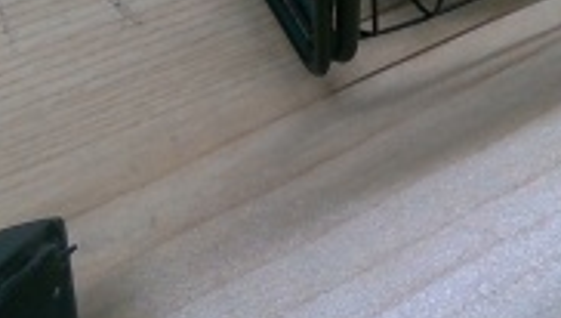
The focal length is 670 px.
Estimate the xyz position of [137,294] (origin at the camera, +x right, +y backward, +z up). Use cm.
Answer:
(-2.2, -10.2, -2.1)

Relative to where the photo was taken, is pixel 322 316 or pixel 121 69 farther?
pixel 121 69

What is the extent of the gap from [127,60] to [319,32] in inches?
1.58

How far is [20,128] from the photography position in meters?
0.119

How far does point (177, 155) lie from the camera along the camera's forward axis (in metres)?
0.114

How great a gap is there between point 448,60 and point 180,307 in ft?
0.210

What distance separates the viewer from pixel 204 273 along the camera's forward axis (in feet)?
0.340

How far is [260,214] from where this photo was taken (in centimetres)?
10.8

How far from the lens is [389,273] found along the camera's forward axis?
0.333 ft

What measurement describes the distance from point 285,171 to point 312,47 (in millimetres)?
21

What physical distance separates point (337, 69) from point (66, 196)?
0.169ft

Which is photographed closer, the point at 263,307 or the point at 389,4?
the point at 263,307

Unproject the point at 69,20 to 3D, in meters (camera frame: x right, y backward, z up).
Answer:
(-0.040, -0.131, 0.026)

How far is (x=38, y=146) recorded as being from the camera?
11.7cm

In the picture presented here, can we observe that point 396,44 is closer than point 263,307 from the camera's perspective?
No

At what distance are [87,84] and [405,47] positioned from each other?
5.8 centimetres

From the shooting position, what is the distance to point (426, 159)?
0.111m

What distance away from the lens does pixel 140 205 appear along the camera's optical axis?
11.0 cm

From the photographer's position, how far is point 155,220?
10.9 cm

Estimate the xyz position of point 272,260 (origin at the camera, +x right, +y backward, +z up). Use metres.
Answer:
(-0.001, -0.104, -0.016)

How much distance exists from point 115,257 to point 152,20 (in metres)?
0.048
